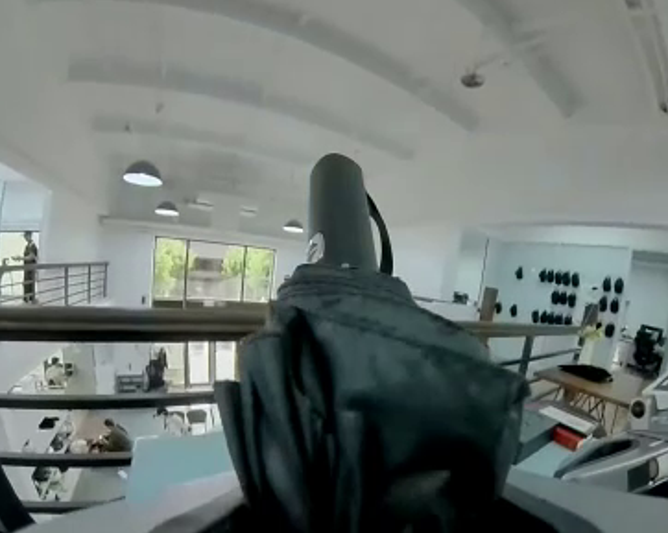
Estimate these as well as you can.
distance camera to the spot at (611,305) (feet) = 10.9
Distance (the spot at (159,150), the spot at (489,152)) (feet) = 19.4
the spot at (534,249) or the spot at (489,152) nearer camera = spot at (489,152)
depth to the spot at (382,122) (feet) = 14.3
the spot at (203,251) observed depth (feet) = 22.1
depth of the spot at (157,107) (feet) = 12.9
